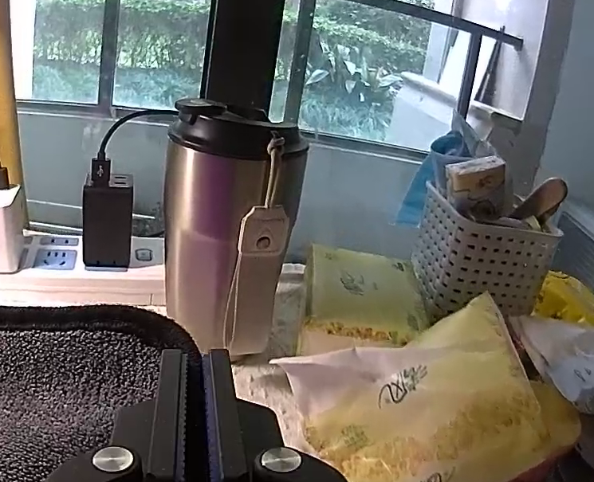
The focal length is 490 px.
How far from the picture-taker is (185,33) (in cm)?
175.8

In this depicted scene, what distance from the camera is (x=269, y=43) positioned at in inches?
18.41

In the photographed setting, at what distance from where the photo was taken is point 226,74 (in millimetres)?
472

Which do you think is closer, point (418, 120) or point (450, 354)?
point (450, 354)

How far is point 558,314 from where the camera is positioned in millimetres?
399

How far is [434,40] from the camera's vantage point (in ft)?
6.988

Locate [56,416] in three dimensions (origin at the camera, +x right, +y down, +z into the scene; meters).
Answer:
(-0.066, 0.051, 0.121)

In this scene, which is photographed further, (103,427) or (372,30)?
(372,30)

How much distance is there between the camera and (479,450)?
19.3 centimetres

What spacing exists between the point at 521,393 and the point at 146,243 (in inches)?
12.91

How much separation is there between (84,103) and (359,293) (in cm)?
187.1

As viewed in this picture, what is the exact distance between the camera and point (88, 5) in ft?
5.438

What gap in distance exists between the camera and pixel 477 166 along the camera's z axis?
13.90 inches

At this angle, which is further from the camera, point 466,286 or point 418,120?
point 418,120

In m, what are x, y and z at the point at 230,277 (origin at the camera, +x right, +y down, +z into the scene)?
(-0.040, 0.022, 0.295)

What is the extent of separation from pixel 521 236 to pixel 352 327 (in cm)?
15.2

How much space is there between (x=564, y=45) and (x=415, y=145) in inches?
35.63

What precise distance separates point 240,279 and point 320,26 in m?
1.988

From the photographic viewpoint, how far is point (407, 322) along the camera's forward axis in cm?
32.5

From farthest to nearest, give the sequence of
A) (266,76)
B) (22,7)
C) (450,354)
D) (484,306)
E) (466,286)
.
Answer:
(22,7) → (266,76) → (466,286) → (484,306) → (450,354)

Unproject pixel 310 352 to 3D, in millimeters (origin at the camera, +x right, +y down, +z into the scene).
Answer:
(10, 70, 306)

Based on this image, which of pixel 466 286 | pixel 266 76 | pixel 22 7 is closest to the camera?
pixel 466 286

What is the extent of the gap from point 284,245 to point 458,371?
0.129 metres
